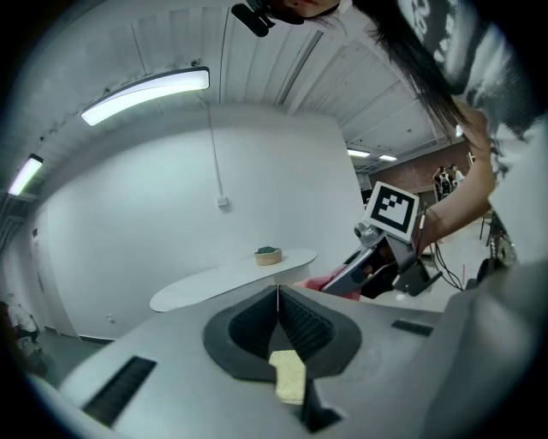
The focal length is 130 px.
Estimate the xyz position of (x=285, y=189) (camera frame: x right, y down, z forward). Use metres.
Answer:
(0.117, -0.329, 1.378)

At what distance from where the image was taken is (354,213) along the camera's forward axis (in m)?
1.714

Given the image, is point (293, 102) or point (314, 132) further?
point (314, 132)

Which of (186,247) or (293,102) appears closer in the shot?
(186,247)

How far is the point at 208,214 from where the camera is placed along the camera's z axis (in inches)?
44.30

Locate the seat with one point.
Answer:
[289,375]

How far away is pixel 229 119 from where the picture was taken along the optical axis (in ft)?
4.066

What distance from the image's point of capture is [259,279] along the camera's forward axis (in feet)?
2.341

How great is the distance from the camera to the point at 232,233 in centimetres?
118.4

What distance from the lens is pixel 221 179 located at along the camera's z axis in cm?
118.0

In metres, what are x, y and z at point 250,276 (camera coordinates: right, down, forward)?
(-0.154, 0.365, 0.772)

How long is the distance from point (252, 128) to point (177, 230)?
4.460 feet

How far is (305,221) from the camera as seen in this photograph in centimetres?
142.7

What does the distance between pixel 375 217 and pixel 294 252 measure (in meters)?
0.971

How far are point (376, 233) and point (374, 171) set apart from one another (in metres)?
7.151

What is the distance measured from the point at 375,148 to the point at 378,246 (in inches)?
199.10

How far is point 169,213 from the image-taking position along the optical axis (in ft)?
3.314

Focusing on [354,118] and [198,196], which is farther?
[354,118]
